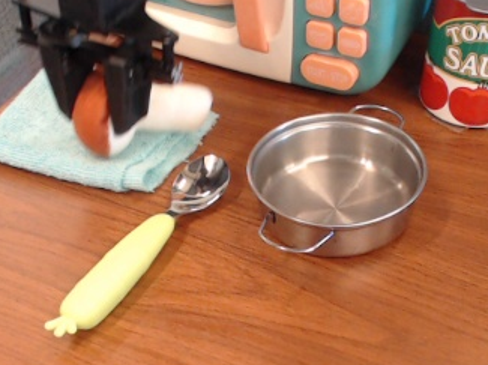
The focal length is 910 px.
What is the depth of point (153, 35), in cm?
47.8
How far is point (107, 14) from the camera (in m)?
0.483
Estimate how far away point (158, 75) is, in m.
0.494
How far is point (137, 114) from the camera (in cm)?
53.0
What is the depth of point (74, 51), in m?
0.510
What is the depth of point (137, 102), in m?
0.526
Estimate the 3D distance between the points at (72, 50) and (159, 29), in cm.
5.9
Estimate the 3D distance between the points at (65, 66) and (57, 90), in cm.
1.5
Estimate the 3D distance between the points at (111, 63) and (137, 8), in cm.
3.6
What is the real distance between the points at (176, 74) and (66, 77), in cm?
6.9
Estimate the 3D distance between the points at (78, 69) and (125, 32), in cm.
6.0
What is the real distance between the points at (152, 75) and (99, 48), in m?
0.034
